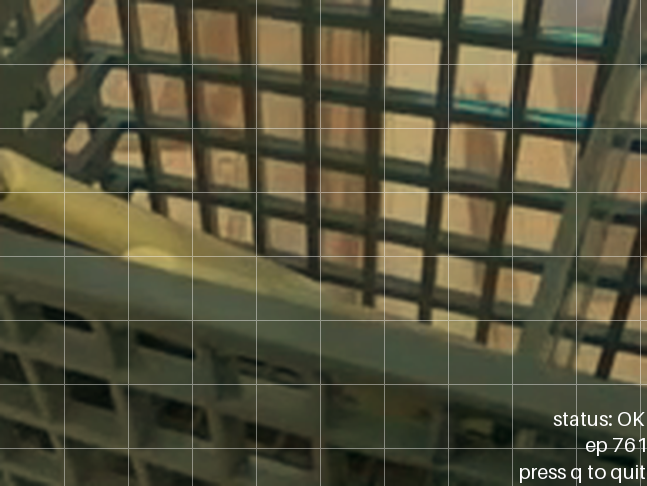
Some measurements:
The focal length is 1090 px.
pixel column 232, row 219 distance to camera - 10.1 inches
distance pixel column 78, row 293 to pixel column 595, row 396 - 1.9 inches
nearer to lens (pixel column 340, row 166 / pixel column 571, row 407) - Pixel column 571, row 407
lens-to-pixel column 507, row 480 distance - 4.2 inches
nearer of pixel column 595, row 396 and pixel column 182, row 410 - Pixel column 595, row 396
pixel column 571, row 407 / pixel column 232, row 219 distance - 6.5 inches
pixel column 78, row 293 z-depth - 4.2 inches
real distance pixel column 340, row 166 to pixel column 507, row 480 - 5.2 inches
